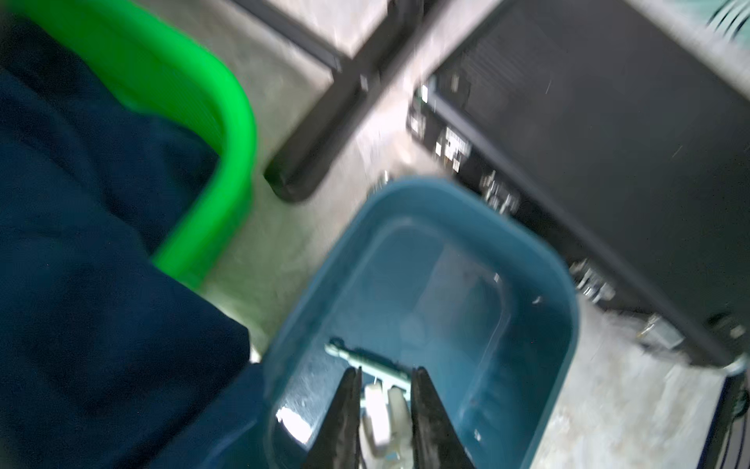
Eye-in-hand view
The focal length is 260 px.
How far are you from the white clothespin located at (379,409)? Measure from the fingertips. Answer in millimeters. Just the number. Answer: 19
